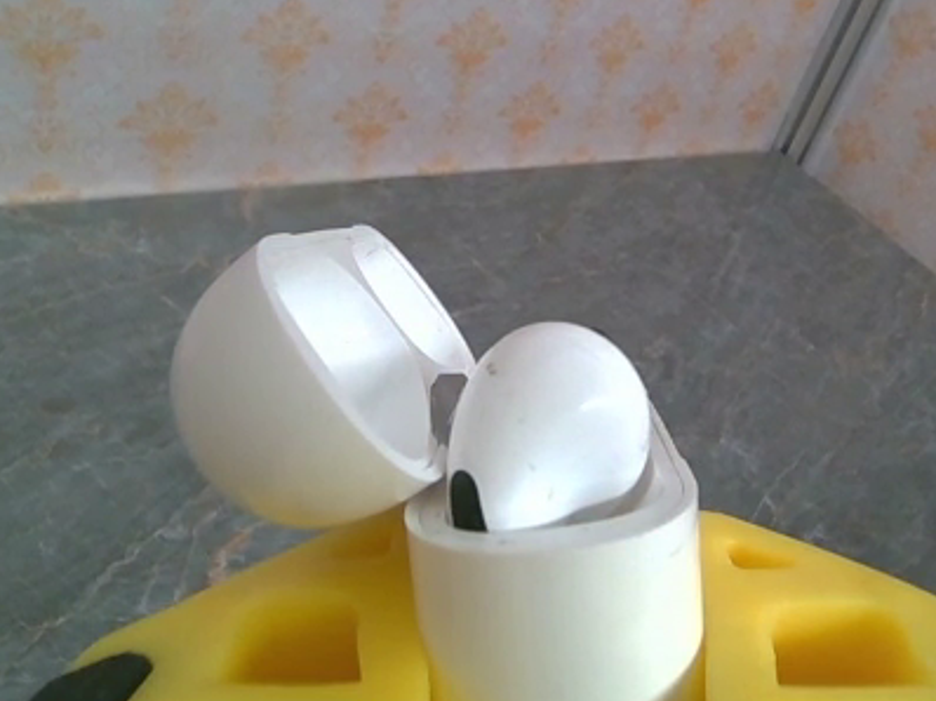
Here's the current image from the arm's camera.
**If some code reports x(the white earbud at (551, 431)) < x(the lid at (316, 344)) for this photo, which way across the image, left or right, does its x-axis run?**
left

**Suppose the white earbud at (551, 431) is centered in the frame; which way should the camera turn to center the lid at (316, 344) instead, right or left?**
left

